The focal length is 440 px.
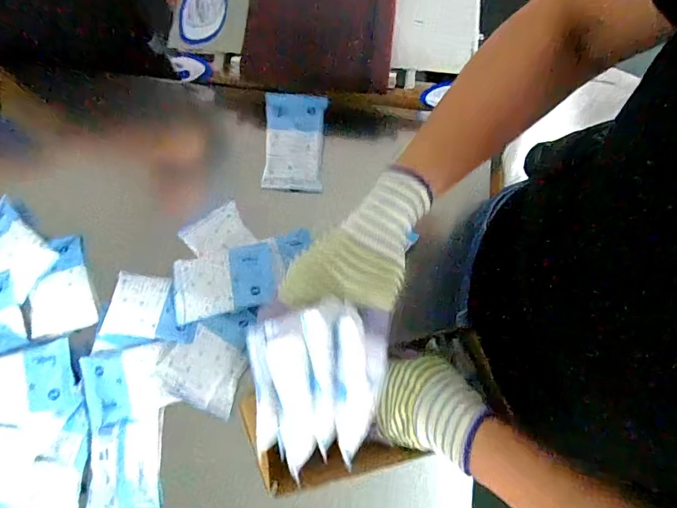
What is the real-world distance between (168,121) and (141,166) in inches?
5.40

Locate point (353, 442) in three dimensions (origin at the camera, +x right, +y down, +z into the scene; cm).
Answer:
(0.9, 11.8, 27.4)

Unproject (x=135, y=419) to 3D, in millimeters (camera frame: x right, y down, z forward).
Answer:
(-266, 217, 574)

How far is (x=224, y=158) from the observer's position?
3.307ft

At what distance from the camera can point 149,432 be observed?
582 mm

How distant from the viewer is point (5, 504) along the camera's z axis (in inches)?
21.57

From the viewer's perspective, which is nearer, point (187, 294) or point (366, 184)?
point (187, 294)

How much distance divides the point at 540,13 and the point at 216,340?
48.2cm

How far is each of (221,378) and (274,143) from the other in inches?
13.00

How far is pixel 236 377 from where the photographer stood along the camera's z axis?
0.555 m

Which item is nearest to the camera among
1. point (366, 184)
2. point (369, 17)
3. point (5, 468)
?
point (5, 468)

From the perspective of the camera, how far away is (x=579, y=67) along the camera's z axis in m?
0.326

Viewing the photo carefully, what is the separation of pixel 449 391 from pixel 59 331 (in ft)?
1.729

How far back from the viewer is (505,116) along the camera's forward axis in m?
0.351

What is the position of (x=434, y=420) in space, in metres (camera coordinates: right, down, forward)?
(0.083, 0.145, 0.381)

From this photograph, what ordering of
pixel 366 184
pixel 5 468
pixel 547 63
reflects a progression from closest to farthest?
1. pixel 547 63
2. pixel 5 468
3. pixel 366 184

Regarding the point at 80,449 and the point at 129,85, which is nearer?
the point at 80,449

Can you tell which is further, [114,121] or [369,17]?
[114,121]

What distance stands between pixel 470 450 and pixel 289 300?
0.198 meters

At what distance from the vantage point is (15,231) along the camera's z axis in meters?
0.623

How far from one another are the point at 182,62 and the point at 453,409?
0.606 m

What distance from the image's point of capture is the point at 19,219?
24.68 inches

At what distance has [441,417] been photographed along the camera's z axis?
377mm
